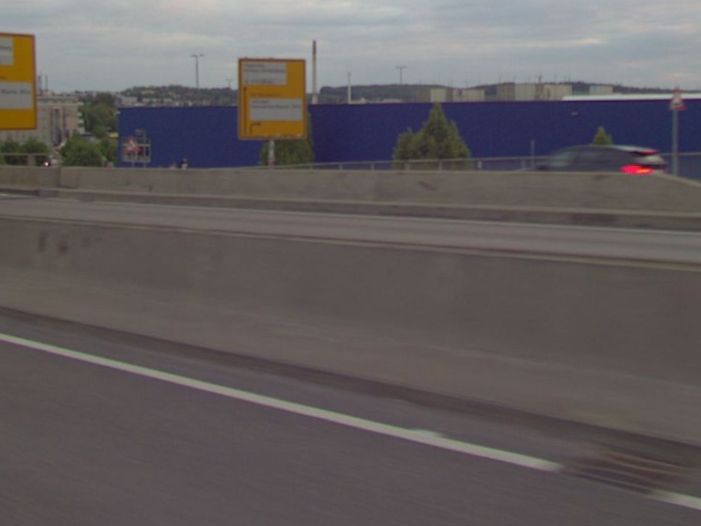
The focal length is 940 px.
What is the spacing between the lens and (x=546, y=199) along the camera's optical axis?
16419 mm

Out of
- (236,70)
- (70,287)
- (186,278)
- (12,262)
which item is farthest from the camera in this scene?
(236,70)

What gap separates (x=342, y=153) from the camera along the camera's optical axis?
73.0 m

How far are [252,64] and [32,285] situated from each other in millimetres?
32794

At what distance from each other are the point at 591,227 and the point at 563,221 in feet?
1.66

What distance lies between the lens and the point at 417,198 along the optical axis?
18294 mm

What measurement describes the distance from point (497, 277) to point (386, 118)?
64.5m

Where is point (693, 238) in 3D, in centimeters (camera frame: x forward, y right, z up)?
(1352, 494, 35)

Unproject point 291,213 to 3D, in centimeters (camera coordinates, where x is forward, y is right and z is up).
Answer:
(1971, -121, 103)

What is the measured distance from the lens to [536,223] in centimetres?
1585

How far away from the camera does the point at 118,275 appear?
29.1ft

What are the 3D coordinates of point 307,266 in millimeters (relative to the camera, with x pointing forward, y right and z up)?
(7195, -323, -19)

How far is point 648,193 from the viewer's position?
15.2 m

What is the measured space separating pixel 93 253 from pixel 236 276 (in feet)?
6.99

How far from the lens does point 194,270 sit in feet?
26.6

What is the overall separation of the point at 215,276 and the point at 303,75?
3501 centimetres

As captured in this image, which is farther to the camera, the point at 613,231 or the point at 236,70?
the point at 236,70

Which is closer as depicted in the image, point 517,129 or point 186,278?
point 186,278

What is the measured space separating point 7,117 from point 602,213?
2525cm

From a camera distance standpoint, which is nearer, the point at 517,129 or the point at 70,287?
the point at 70,287

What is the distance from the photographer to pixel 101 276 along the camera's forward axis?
9056mm

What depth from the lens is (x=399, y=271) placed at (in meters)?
6.63

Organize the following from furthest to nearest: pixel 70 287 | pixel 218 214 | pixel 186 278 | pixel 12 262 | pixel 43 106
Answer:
1. pixel 43 106
2. pixel 218 214
3. pixel 12 262
4. pixel 70 287
5. pixel 186 278
